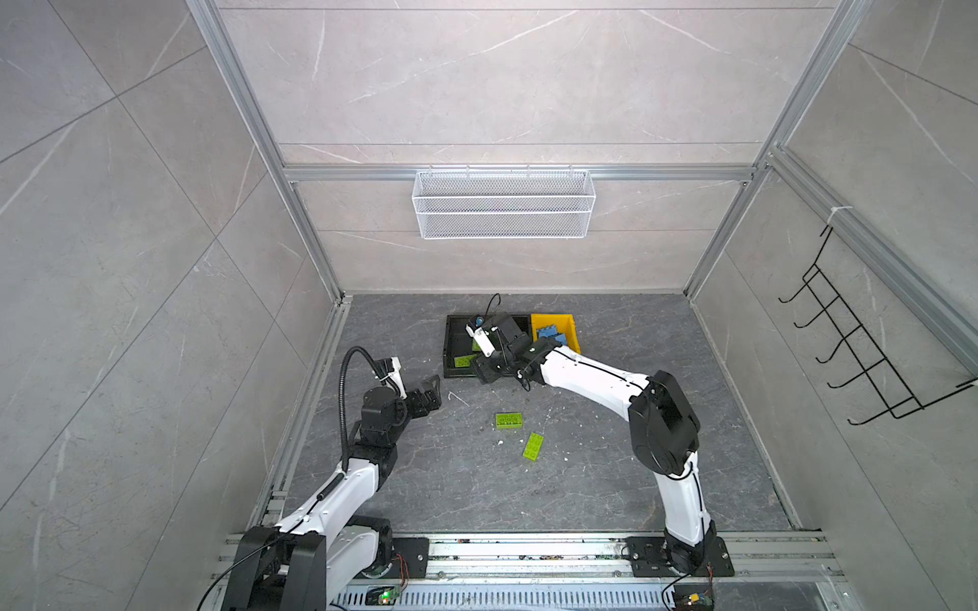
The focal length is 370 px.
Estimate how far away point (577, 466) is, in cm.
87.2
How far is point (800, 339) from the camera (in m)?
0.85
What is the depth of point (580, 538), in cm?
78.4
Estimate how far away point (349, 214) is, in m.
1.05
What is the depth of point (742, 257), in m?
1.04
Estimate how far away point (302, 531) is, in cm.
44.1
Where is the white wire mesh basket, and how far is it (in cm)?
(454, 213), 101.3 cm
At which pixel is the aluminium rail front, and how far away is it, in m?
(529, 572), 0.740 m
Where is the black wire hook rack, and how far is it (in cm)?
(814, 278), 78.6 cm
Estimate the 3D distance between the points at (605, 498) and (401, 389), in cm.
51.3
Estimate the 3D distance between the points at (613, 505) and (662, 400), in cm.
37.1
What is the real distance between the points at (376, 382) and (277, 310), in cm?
31.1
